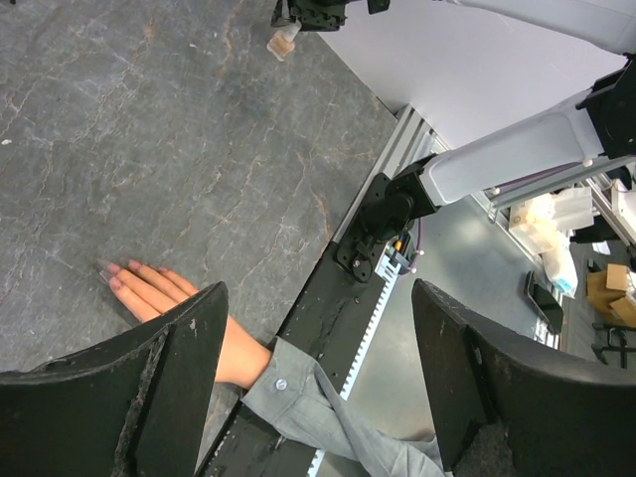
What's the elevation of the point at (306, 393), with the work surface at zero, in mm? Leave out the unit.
50
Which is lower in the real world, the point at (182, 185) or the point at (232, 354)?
point at (182, 185)
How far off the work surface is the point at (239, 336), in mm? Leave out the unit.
31
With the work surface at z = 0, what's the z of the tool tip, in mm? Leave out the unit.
326
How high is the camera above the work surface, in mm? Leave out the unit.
450
